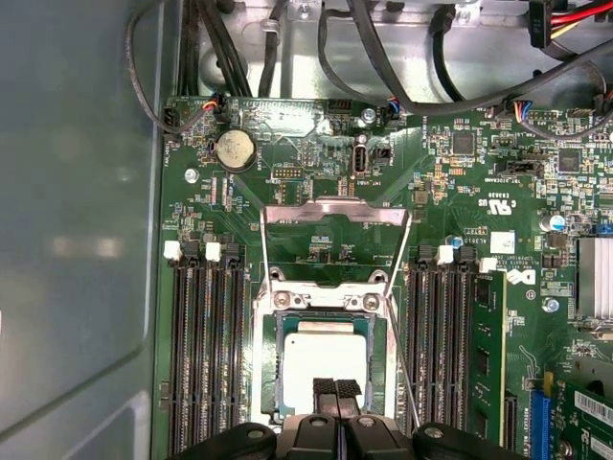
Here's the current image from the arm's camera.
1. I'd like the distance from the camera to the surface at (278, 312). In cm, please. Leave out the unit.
19.9
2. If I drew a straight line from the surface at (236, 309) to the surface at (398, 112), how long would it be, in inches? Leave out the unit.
5.1
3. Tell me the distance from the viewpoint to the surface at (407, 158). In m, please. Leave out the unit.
0.205
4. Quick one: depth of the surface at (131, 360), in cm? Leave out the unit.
18.0
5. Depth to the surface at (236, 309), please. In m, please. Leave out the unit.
0.200
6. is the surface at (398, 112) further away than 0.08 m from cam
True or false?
true
